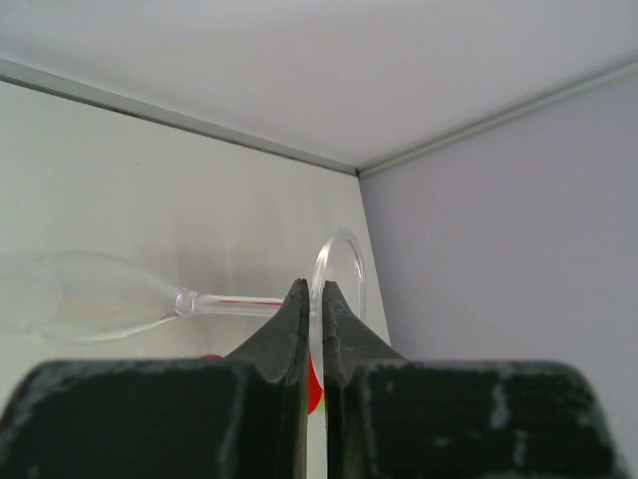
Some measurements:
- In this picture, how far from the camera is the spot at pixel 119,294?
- Looks like 443 millimeters.
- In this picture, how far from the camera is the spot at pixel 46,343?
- Looks like 395 millimeters.
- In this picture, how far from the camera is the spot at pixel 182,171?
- Looks like 589 millimeters.
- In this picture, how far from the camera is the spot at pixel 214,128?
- Looks like 663 millimeters.
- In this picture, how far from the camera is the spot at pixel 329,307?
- Looks like 110 millimeters.
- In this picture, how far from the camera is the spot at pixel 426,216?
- Looks like 952 millimeters.
